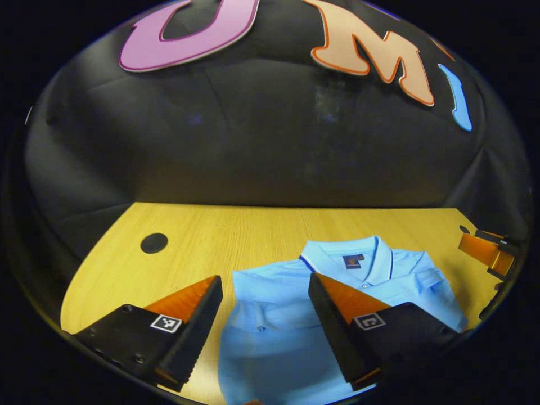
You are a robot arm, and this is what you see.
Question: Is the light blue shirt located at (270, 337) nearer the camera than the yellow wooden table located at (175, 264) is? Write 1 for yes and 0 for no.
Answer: 1

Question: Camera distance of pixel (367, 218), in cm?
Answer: 35.6 cm

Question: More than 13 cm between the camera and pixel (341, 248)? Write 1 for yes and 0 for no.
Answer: 1

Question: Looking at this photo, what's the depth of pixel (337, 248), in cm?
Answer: 26.3 cm

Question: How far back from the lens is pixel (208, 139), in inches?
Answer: 10.3 in

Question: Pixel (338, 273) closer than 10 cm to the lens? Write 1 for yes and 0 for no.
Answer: 0

